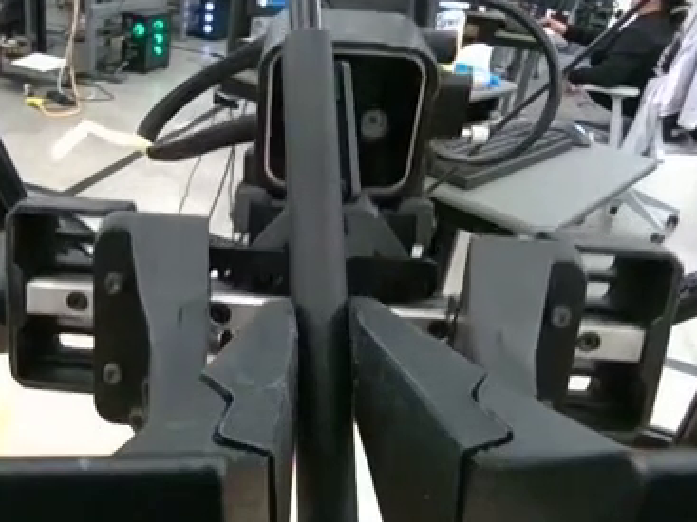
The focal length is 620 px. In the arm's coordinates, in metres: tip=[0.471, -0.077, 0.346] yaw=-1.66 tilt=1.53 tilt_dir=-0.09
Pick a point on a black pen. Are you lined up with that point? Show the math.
Black pen: pixel (310, 243)
Spot straight below the gripper: (316, 318)
Offset right in the image: about -0.003 m
Offset up in the image: about 0.003 m
Image right, in the arm's axes = (cos(yaw), sin(yaw)) = (cos(-1.66), sin(-1.66)) = (-0.089, -0.996)
Image up, in the arm's axes = (-sin(yaw), cos(yaw)) = (0.996, -0.089)
Move = offset right * image right + offset up * image up = -0.003 * (-0.089, -0.996) + 0.003 * (0.996, -0.089) = (0.003, 0.003) m
Goal = tip + move = (0.471, -0.077) + (0.003, 0.003) = (0.474, -0.074) m
Distance to move = sqrt(0.003^2 + 0.003^2) = 0.004 m
Lined up (within 0.02 m)? 0.004 < 0.02, so yes
